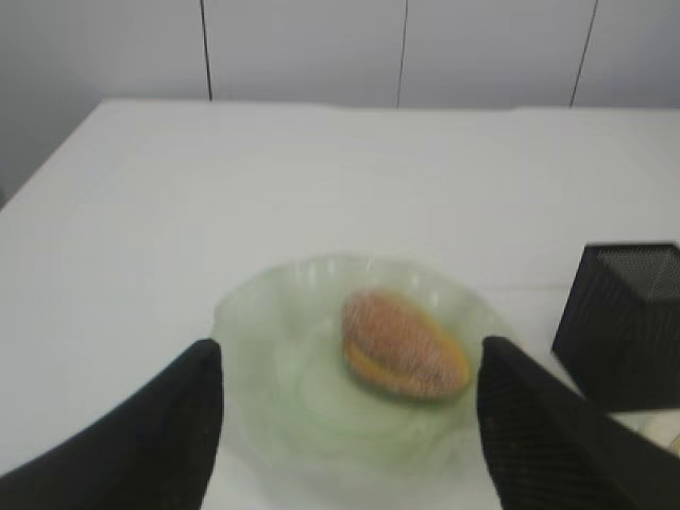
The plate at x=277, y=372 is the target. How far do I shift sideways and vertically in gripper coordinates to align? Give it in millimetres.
It's 51 mm left and 161 mm down.
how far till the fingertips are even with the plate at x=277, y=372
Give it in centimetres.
Approximately 22.7 cm.
